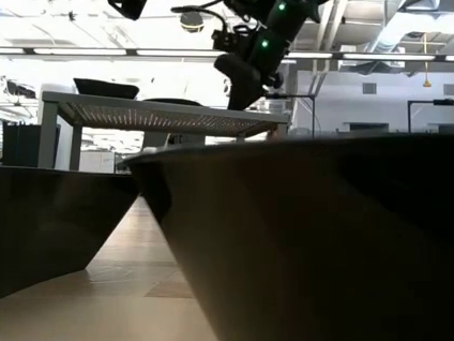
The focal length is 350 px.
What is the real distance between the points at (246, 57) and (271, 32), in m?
0.054
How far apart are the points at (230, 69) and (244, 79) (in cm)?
2.5
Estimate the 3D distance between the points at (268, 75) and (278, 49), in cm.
4.2
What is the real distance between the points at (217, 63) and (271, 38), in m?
0.098
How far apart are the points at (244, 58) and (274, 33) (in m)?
0.060
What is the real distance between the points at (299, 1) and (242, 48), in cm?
10.9
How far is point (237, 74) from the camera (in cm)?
47.9
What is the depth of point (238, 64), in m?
0.477
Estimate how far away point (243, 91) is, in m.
0.563
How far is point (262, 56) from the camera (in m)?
0.533
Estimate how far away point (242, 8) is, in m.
0.553
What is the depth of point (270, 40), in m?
0.527
